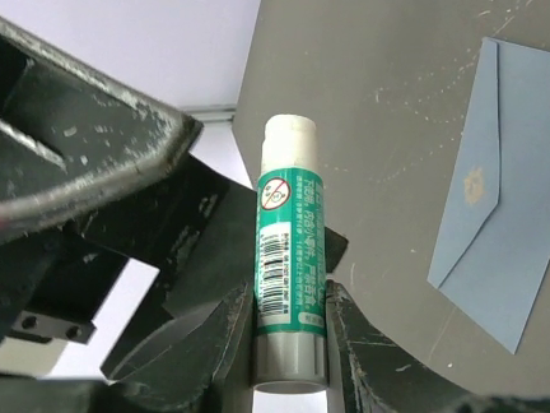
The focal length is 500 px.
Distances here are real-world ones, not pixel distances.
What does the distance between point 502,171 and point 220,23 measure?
62.0cm

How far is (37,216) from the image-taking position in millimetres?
119

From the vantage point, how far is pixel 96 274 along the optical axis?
215 mm

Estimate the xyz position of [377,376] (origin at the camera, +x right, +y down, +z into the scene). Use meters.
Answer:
(0.017, 0.028, 0.079)

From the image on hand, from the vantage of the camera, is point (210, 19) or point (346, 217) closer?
point (346, 217)

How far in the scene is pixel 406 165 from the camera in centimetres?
48.2

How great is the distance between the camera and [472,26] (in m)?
0.38

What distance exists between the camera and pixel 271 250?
131mm

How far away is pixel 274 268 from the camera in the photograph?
0.13m

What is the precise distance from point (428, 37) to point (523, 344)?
10.46 inches

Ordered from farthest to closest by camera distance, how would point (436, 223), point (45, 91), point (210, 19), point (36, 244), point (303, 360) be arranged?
point (210, 19) > point (436, 223) > point (36, 244) > point (45, 91) > point (303, 360)

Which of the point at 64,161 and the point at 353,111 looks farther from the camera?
the point at 353,111

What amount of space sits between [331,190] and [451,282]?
228 mm

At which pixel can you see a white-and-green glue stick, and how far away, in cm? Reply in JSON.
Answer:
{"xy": [290, 239], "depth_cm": 13.1}

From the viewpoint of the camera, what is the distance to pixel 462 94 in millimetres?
402

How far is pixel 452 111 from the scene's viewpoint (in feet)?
1.36

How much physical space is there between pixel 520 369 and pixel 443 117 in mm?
214

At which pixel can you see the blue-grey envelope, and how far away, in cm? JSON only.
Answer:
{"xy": [523, 181], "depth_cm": 35.5}

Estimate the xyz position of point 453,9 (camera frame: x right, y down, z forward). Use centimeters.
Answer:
(14.4, -15.7, 40.1)
